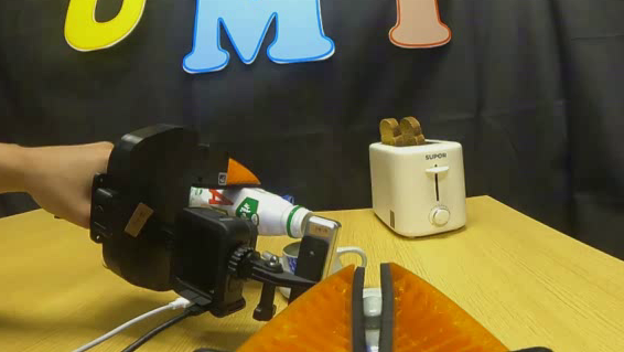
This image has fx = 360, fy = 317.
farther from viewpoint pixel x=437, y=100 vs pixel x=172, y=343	pixel x=437, y=100
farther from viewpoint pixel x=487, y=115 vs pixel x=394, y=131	pixel x=487, y=115
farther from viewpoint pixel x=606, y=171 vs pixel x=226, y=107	pixel x=226, y=107
